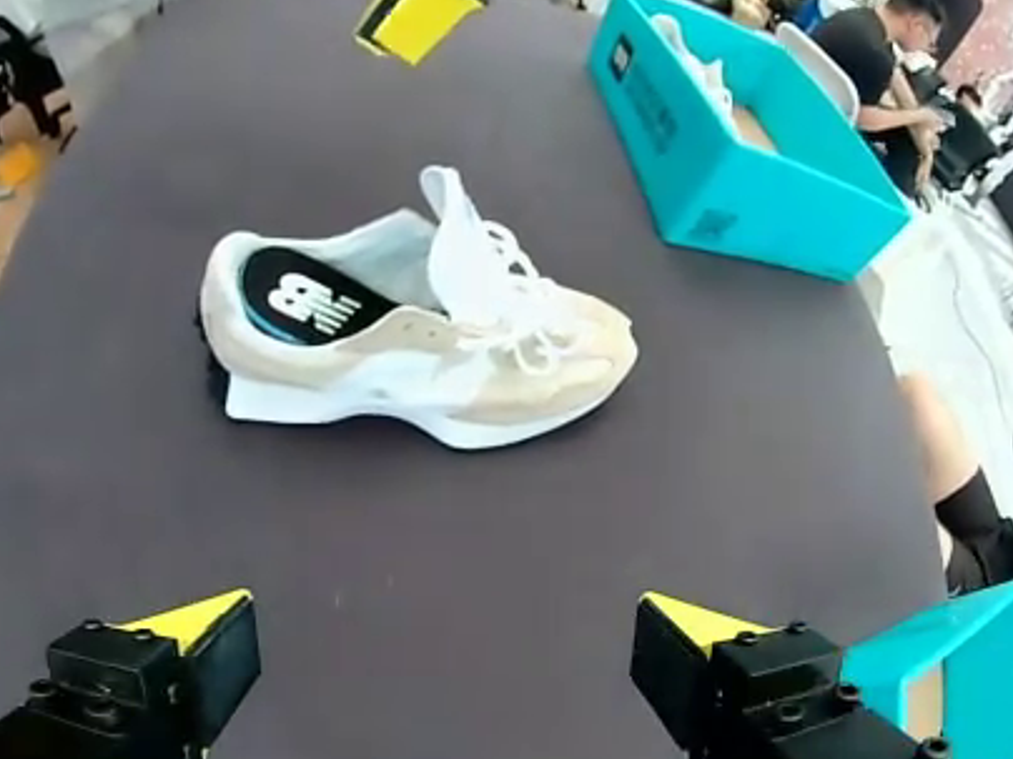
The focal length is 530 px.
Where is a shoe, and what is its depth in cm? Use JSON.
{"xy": [437, 361], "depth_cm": 28.8}
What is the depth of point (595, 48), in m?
0.577
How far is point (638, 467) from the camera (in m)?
0.370
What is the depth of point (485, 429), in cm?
34.2
